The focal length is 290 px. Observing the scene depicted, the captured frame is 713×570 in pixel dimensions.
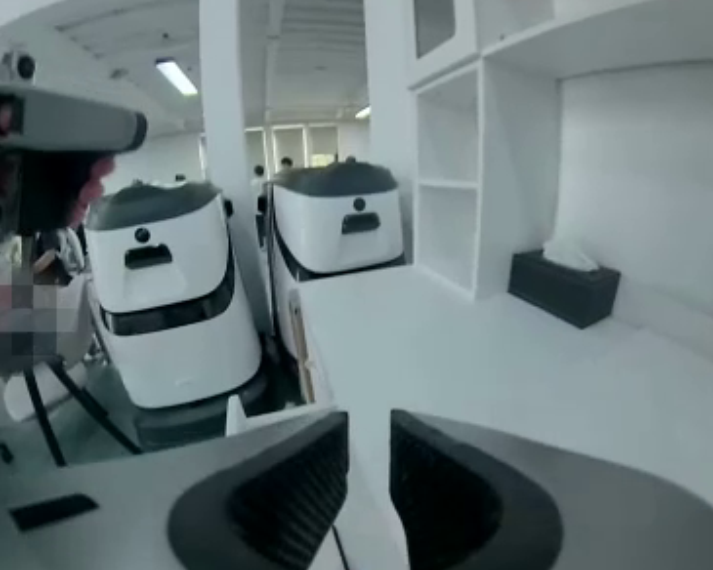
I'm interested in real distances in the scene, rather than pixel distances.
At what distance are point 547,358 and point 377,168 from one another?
97.7 cm

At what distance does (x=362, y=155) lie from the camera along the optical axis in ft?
13.457

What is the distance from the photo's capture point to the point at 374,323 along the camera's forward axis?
1.918 ft

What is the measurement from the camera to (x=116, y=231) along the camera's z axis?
0.827m

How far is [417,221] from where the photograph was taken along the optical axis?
0.814m

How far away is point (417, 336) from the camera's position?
52.3cm

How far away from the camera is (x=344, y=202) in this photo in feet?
3.539

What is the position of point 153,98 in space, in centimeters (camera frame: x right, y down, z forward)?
(-301.0, -268.2, 337.3)

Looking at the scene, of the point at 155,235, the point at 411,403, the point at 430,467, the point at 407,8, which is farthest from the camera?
the point at 155,235

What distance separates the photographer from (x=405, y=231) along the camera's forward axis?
1.360 metres

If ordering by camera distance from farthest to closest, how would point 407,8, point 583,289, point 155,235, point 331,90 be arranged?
point 331,90 → point 155,235 → point 407,8 → point 583,289

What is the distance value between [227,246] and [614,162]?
49.45 inches

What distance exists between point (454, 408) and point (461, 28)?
675 millimetres

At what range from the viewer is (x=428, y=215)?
0.814m

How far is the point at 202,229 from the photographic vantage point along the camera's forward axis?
0.983m

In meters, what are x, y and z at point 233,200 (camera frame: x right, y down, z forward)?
(-0.707, -0.481, 1.581)

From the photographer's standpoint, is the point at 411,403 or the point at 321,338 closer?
the point at 411,403

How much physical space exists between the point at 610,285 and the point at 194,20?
3344mm

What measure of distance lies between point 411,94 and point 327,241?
23.29 inches

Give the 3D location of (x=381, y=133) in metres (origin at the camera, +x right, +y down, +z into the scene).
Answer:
(0.132, -0.815, 1.463)

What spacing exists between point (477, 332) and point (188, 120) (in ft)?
17.709

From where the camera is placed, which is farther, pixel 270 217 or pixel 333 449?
pixel 270 217

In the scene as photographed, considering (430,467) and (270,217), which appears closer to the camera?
(430,467)
